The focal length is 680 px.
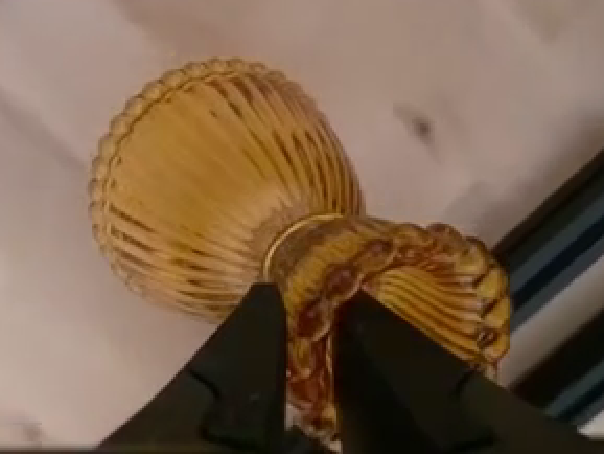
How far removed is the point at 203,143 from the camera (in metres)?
0.147

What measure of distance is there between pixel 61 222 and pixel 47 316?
0.122 feet

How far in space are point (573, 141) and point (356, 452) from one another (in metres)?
0.200

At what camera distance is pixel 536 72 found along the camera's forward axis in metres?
0.243

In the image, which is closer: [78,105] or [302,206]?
[302,206]

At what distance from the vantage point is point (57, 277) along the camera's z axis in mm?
237

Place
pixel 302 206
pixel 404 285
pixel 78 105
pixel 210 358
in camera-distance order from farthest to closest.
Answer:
pixel 78 105, pixel 302 206, pixel 404 285, pixel 210 358

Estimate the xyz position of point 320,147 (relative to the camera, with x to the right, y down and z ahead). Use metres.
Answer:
(0.004, -0.017, 0.147)

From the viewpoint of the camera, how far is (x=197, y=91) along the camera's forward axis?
0.154 meters

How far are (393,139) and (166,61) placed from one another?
0.275 ft

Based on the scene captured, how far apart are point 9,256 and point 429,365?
0.636 feet

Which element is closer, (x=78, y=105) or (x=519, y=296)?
(x=78, y=105)

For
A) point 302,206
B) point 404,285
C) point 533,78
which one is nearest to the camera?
point 404,285

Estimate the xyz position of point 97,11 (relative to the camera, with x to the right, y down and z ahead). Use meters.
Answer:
(-0.066, -0.069, 0.210)

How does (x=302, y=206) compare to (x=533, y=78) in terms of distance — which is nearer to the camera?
(x=302, y=206)

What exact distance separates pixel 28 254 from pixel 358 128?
4.90 inches

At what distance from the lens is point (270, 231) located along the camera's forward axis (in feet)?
0.431

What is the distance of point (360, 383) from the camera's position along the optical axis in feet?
0.270

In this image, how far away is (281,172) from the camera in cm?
14.0

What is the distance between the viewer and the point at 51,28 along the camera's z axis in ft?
0.684

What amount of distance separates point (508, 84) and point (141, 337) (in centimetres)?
16.2

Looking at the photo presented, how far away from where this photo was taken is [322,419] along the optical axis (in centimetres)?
9.7

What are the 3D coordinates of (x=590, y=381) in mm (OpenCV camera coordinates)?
(109, 59, 269)
